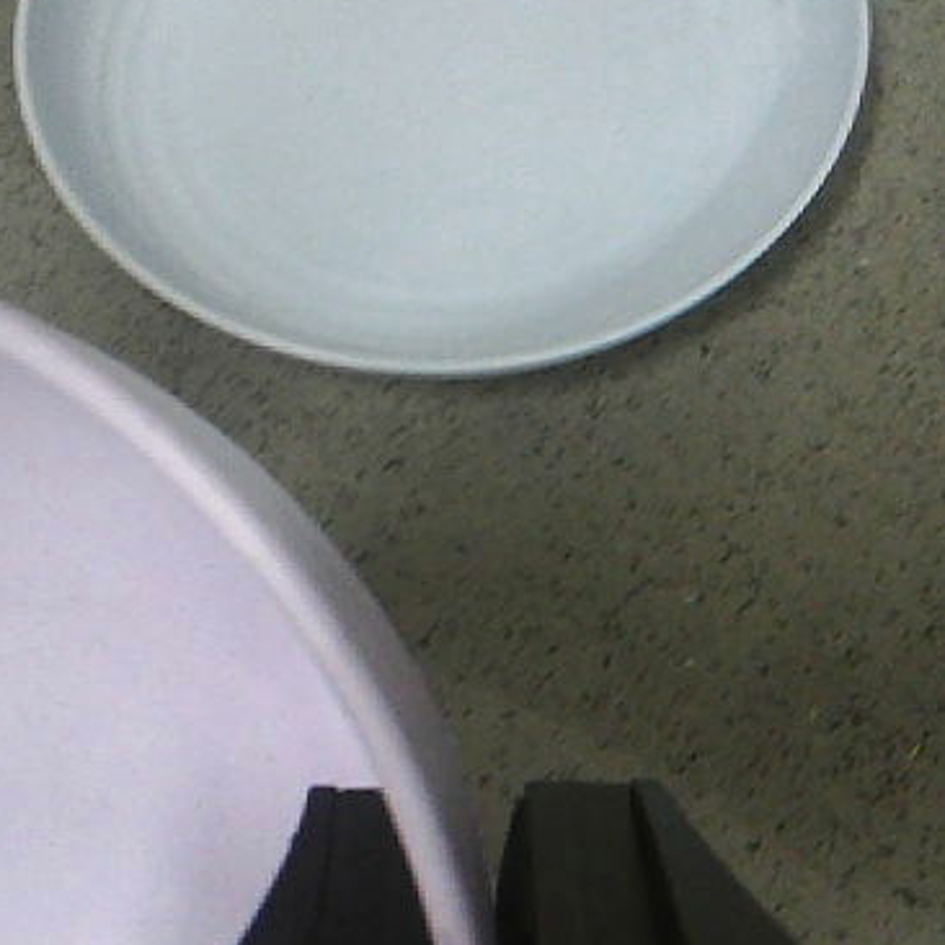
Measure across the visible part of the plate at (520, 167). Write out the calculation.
Actual span: about 19.4 cm
Endpoints: (45, 167), (830, 167)
Apparent span = 830 - 45 = 785 px
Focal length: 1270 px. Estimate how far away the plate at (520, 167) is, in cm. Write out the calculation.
Distance = focal length * actual span / apparent span = 1270 * 19.4 / 785 = 31.4 cm
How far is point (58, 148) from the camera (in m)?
0.326
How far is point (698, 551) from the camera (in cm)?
31.0
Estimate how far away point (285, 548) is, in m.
0.098
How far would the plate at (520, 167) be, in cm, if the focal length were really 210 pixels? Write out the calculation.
Distance = focal length * actual span / apparent span = 210 * 19.4 / 785 = 5.2 cm
